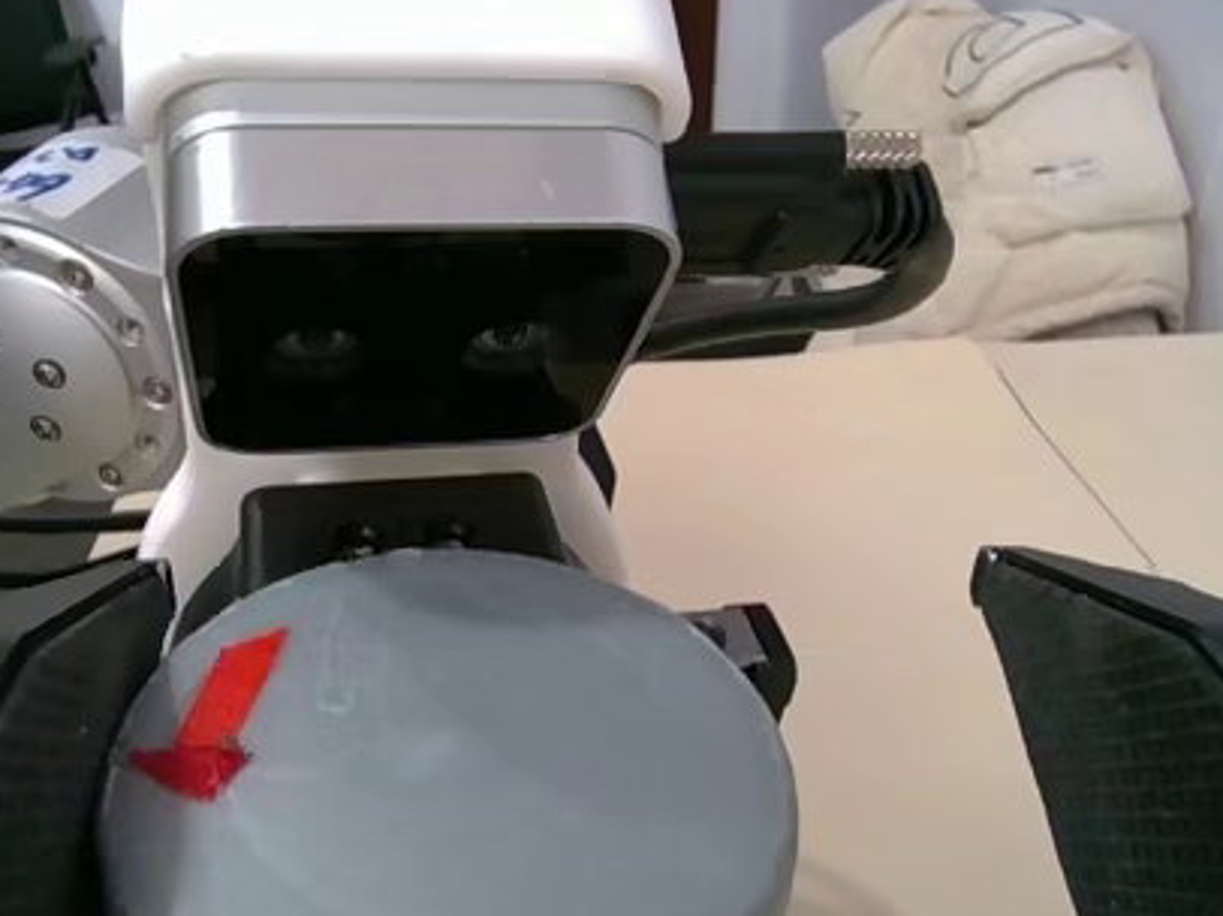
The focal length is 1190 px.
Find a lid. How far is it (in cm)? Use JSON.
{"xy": [453, 818], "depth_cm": 7.1}
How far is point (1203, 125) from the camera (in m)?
0.96
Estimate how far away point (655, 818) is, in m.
0.07
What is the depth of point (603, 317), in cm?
10.3
